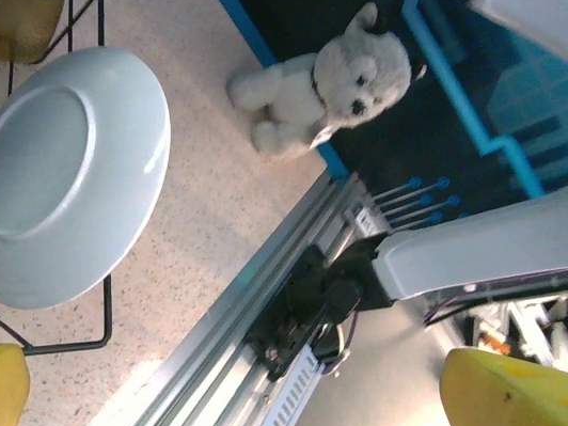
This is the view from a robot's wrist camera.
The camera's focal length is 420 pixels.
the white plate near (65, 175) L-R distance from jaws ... left 10 cm
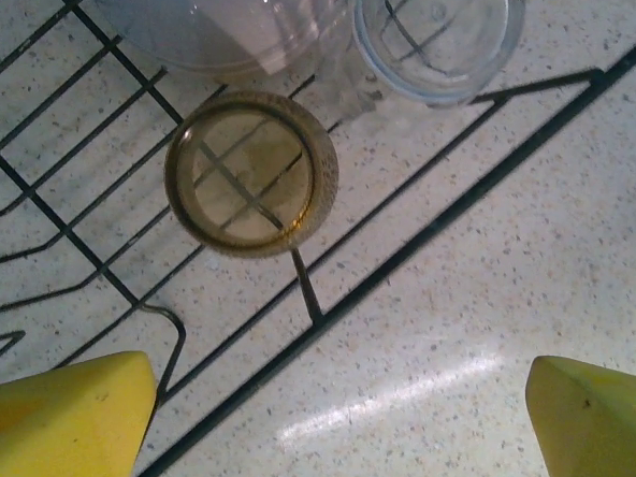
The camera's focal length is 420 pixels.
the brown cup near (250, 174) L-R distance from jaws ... left 5 cm
